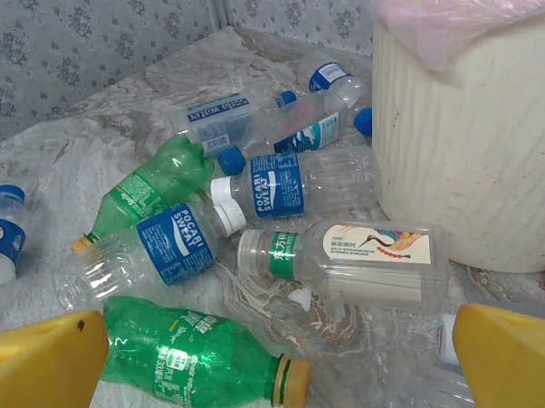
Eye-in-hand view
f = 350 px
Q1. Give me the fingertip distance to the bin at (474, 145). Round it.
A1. 0.19 m

